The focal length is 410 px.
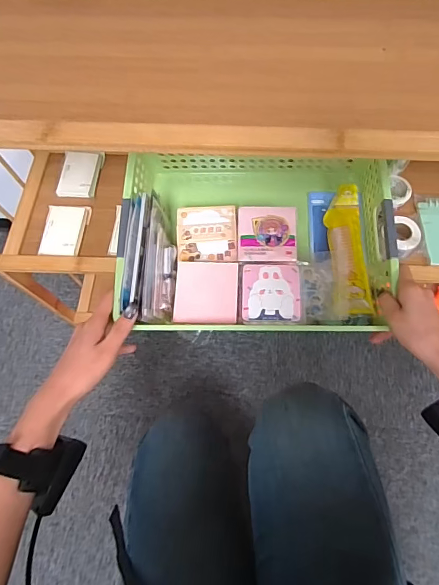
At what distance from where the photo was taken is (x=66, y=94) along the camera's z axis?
1.165 feet

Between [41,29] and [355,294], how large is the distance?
460mm

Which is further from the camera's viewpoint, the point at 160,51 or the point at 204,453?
the point at 204,453

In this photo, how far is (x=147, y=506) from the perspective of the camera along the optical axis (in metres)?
0.596

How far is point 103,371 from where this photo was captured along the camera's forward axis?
454mm

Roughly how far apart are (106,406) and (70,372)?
0.520m

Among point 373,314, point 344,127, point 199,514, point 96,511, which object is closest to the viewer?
point 344,127

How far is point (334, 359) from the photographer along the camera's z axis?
3.051 feet

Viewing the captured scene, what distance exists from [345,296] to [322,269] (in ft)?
0.183

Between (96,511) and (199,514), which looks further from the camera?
(96,511)

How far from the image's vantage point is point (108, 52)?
1.235 ft

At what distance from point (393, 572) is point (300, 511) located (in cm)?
11.8

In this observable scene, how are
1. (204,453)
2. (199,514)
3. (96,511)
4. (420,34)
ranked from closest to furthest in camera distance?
(420,34), (199,514), (204,453), (96,511)

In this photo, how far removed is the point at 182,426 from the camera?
26.57 inches

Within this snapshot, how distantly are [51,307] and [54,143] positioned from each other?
502mm

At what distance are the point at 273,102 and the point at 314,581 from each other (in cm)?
48.1

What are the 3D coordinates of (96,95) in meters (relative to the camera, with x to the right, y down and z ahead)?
(-0.108, -0.175, 0.352)

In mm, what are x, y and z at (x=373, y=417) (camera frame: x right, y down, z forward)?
(334, 265, 885)

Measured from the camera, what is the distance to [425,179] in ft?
2.053

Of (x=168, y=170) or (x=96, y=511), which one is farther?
(x=96, y=511)

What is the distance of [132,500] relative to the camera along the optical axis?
0.621 meters

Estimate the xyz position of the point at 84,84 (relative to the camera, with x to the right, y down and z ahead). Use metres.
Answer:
(-0.121, -0.189, 0.360)

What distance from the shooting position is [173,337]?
0.959 m
